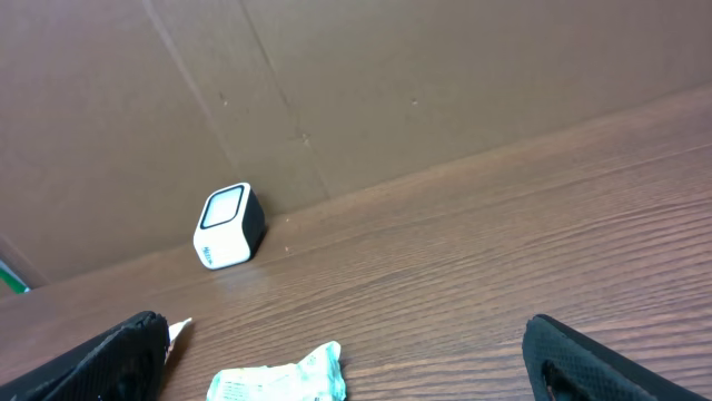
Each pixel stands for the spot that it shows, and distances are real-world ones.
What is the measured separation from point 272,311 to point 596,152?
1.525 feet

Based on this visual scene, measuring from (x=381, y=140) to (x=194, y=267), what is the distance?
1.270ft

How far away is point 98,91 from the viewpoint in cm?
62.0

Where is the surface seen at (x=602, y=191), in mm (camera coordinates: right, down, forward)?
(280, -9, 401)

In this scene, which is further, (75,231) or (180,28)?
(75,231)

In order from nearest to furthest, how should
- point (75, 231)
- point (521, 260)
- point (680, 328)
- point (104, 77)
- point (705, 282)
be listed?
1. point (680, 328)
2. point (705, 282)
3. point (521, 260)
4. point (104, 77)
5. point (75, 231)

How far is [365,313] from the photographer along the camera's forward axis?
14.59 inches

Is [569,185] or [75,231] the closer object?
[569,185]

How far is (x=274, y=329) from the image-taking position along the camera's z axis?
40.1 cm

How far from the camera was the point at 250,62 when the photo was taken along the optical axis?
0.569 m

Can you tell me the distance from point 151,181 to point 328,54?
1.403ft

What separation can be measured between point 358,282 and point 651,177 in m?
0.342

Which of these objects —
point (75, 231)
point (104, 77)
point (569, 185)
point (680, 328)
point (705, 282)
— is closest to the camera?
point (680, 328)

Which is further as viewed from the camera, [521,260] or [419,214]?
[419,214]

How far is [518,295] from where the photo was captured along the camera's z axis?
0.318 metres

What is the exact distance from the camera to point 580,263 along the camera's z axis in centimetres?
32.4

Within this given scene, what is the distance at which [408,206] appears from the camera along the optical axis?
0.533 m

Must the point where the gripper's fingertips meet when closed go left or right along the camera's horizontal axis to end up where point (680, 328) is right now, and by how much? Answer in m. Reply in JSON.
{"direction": "right", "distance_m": 0.225}

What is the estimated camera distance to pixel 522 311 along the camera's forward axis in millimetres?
303

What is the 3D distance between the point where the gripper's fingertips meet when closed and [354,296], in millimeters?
313

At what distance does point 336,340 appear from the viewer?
0.352 metres

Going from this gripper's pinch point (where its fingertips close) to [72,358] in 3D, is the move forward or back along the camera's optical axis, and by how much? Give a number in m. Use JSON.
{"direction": "back", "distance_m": 0.027}

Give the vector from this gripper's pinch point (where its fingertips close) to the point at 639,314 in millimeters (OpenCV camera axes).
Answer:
(211, 50, 169)

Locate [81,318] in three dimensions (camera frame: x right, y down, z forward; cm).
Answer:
(-46.4, 20.3, 61.1)

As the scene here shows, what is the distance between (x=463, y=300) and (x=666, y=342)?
145 millimetres

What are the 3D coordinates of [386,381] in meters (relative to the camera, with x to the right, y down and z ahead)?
(0.028, 0.148, 0.293)

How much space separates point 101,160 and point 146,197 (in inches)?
4.10
